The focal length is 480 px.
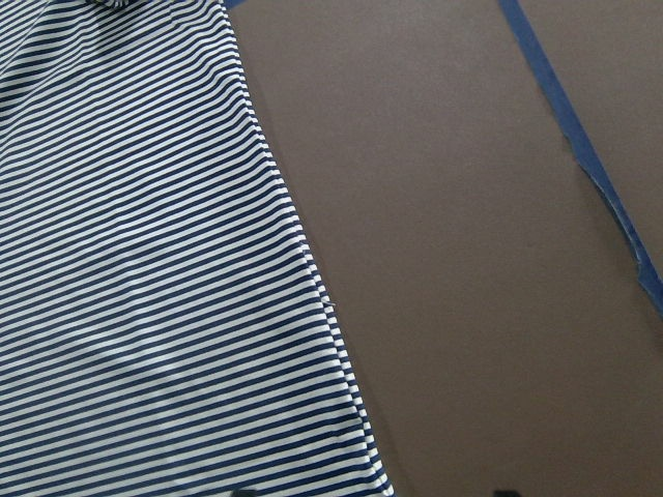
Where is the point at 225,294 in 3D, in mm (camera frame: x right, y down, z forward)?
(-63, 28, 282)

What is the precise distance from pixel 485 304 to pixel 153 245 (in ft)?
0.655

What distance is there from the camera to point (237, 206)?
0.290m

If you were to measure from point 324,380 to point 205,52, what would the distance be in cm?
22.2

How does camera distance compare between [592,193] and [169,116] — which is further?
[169,116]

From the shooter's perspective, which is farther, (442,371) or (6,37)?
(6,37)

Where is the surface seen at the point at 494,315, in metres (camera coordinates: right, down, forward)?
(0.083, 0.035, 0.244)

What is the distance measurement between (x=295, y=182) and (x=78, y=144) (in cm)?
16.4

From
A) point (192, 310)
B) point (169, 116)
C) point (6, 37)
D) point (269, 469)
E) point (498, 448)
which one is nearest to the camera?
point (498, 448)

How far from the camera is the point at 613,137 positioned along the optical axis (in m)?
0.245

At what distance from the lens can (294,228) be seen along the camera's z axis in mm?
273

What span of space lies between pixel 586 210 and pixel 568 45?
93 millimetres

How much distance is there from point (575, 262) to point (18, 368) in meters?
0.340

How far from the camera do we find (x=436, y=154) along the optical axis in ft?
0.875

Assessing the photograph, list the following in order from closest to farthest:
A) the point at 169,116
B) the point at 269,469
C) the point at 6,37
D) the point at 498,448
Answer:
the point at 498,448, the point at 269,469, the point at 169,116, the point at 6,37

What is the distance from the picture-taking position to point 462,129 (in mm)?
265

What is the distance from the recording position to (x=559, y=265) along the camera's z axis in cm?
24.1

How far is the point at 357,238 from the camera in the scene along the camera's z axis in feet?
0.885

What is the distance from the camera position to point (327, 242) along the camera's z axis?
0.274 m

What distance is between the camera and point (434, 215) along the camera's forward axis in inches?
10.28

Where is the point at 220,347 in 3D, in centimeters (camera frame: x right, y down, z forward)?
(-6.5, 5.8, 27.7)

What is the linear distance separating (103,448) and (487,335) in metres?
0.231
